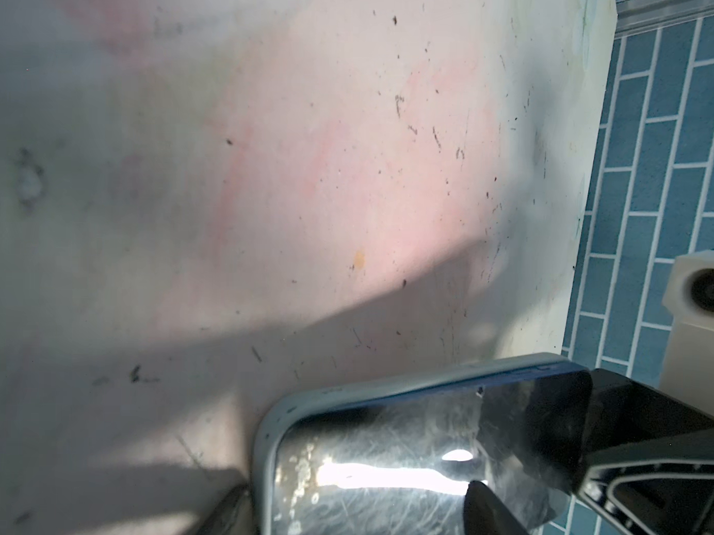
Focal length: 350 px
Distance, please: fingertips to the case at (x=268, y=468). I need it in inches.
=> 1.0
